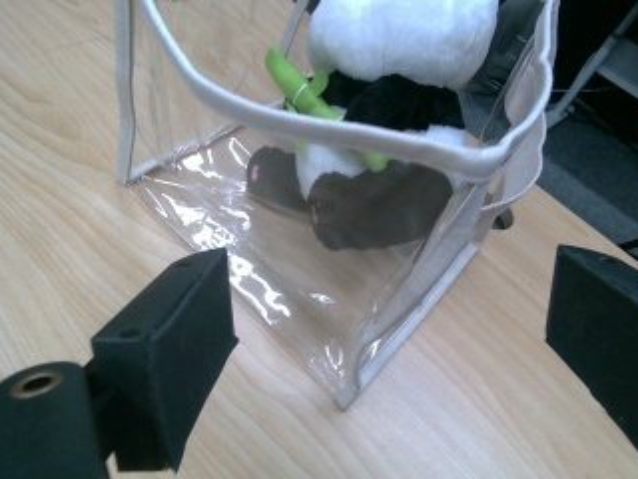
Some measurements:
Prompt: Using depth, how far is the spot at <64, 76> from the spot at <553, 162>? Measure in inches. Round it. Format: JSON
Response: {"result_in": 66}

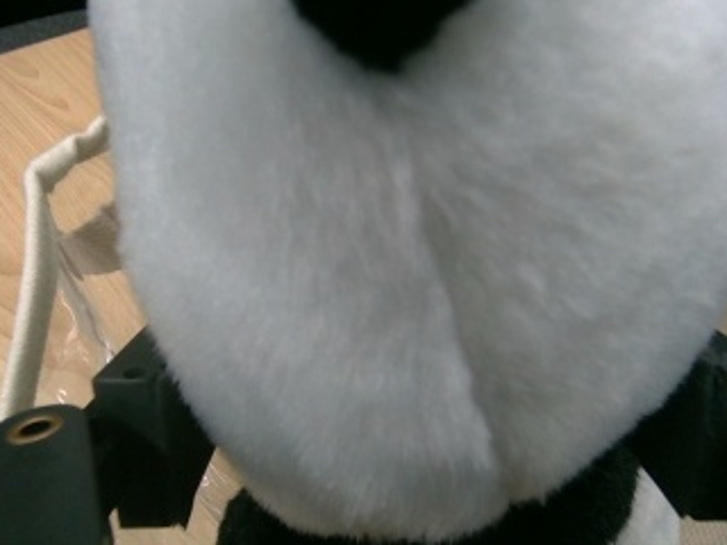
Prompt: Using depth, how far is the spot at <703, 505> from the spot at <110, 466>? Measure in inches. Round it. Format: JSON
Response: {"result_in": 3}

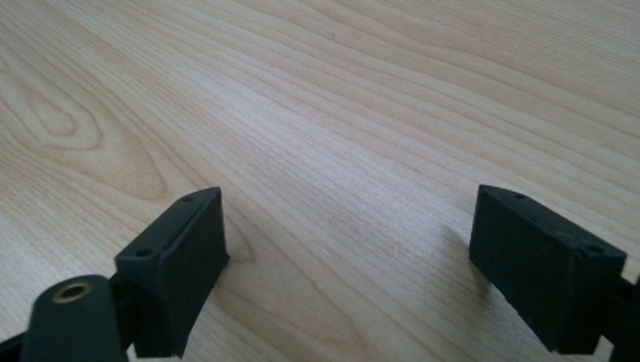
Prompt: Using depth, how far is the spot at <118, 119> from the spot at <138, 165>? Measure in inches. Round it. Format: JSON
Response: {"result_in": 1}

